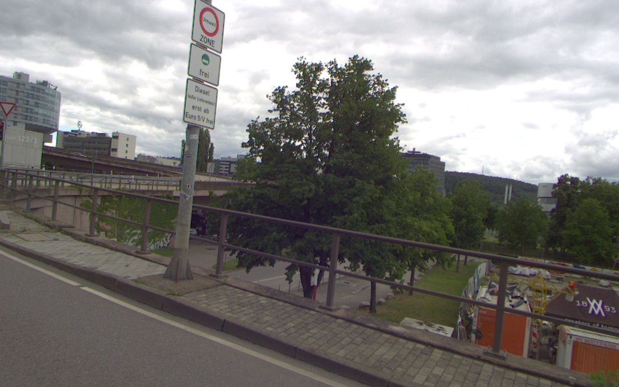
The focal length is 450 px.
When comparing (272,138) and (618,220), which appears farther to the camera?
(618,220)

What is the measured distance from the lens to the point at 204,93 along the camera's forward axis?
6.33m

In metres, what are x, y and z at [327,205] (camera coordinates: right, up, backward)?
(0.76, -0.49, -19.28)

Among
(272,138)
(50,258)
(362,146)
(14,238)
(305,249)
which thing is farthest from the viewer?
(272,138)

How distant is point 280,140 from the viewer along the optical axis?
20.8 metres

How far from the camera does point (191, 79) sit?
240 inches

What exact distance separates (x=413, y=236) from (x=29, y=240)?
2011 centimetres

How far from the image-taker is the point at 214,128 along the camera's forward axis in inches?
256

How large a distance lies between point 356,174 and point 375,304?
11.0 m

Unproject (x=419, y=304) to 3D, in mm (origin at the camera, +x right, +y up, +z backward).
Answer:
(8010, -7771, -32592)

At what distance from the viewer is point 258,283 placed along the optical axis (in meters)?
36.3

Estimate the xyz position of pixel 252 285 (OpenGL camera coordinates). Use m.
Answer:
(-4.56, -7.04, -35.21)

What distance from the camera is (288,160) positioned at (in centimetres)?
2048

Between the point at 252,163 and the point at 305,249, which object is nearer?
the point at 305,249

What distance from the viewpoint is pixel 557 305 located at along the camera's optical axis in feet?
78.0

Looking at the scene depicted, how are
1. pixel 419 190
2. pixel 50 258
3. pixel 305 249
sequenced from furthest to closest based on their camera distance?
pixel 419 190 → pixel 305 249 → pixel 50 258

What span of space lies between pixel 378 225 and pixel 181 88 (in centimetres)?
1482

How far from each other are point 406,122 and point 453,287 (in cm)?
2688

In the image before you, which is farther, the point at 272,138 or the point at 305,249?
the point at 272,138

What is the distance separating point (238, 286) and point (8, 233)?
85.0 feet

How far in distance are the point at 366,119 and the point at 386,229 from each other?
529cm

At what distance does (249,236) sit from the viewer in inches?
796

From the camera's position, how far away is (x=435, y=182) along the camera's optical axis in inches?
1401
